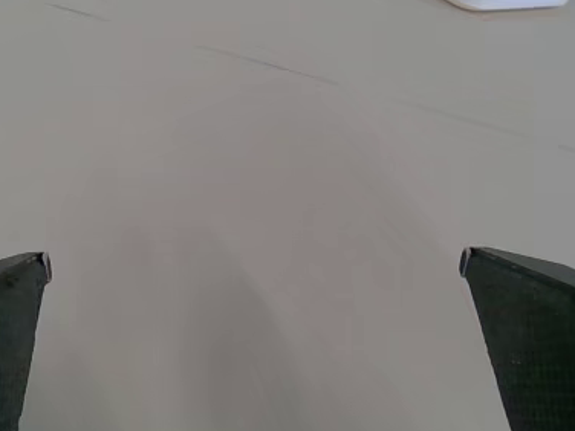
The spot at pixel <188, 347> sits 6 inches from the camera.
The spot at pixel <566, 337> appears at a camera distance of 3 inches.
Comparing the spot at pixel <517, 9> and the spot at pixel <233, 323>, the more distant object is the spot at pixel <517, 9>.
